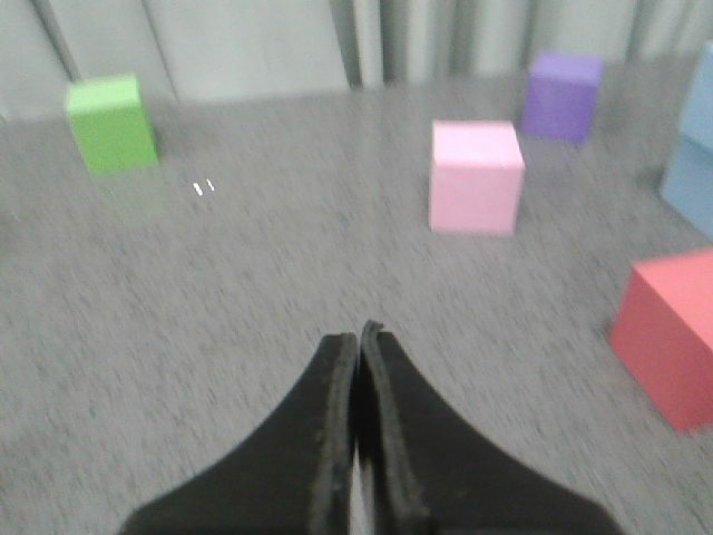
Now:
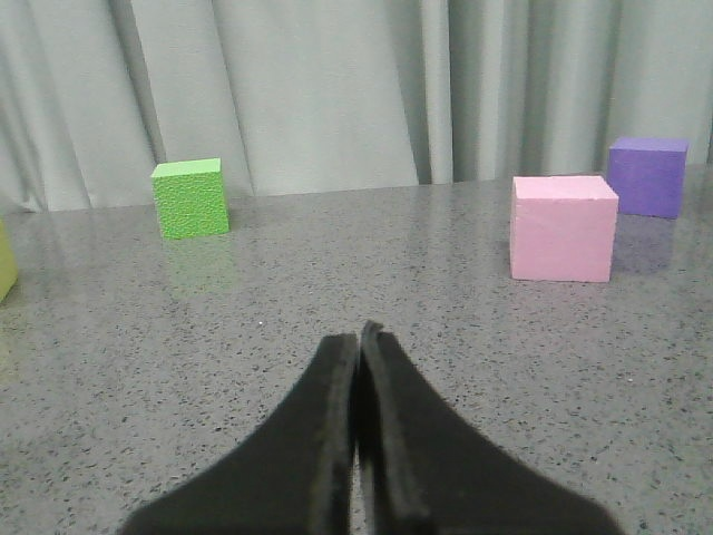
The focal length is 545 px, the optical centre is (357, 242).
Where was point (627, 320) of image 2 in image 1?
[521, 281]
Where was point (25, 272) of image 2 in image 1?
out of view
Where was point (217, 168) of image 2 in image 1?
[136, 97]
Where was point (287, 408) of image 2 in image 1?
on the gripper
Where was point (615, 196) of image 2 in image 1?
[521, 161]
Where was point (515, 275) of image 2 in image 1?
[433, 228]
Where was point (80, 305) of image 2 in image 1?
[22, 272]
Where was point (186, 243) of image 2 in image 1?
[115, 179]
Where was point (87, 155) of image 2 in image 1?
out of view
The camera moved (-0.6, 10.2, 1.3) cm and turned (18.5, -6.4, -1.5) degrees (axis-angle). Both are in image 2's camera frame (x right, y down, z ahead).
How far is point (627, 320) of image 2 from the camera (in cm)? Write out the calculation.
Same point in image 1: (521, 281)
Lens distortion: small
Without the rotation = (521, 281) rotated by (-18.5, 6.4, 1.5) degrees = (604, 481)
Parallax in y = 481 - 320 = 161 px
Pixels from centre = 481 - 242 = 239 px
Depth = (focal length * move down - pixels from centre * move ahead) / parallax = (545 * 10.2 - 239 * 1.3) / 161 = (5559 - 310.7) / 161 = 5248.3 / 161 = 32.6 cm
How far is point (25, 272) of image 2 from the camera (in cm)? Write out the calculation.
Same point in image 1: out of view, so can't triangulate
Depth by eye: about 45.4 cm
